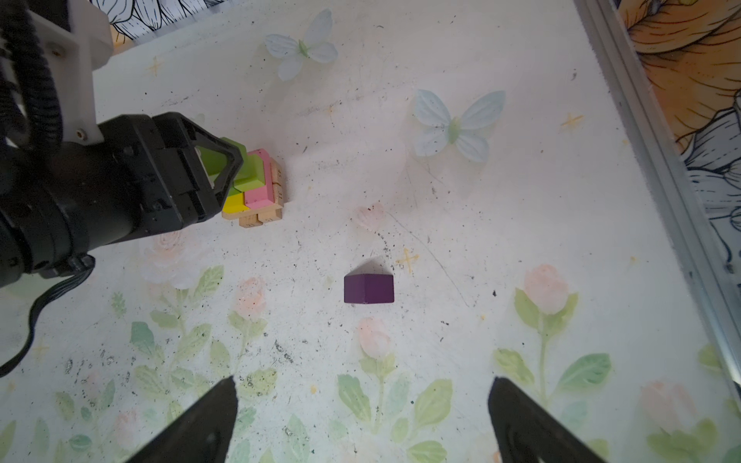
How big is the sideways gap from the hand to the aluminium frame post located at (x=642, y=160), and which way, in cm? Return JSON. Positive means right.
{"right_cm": 29.1}
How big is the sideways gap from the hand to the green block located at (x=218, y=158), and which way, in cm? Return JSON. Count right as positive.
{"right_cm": -12.7}
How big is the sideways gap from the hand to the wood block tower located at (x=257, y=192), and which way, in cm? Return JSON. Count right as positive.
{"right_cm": -11.6}
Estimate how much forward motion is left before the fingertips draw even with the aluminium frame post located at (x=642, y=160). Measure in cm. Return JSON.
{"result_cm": 21.2}
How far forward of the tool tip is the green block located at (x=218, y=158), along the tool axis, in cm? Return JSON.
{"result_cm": 17.9}
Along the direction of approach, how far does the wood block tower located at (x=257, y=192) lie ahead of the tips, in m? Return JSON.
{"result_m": 0.225}
